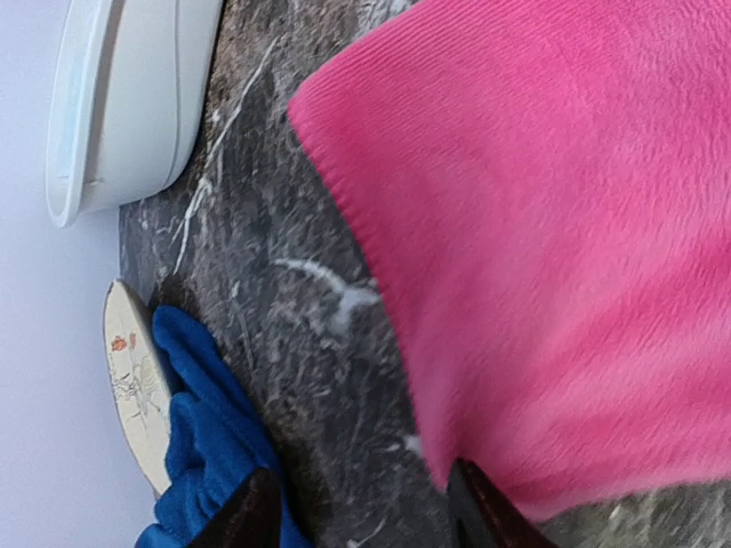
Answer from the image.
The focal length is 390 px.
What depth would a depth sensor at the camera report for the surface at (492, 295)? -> Measured from the camera, the surface at (492, 295) is 3.8in away.
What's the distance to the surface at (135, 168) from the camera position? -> In camera coordinates, the surface at (135, 168) has a depth of 7.2in.
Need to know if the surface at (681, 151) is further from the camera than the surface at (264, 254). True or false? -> False
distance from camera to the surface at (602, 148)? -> The distance from the camera to the surface at (602, 148) is 3.0in.
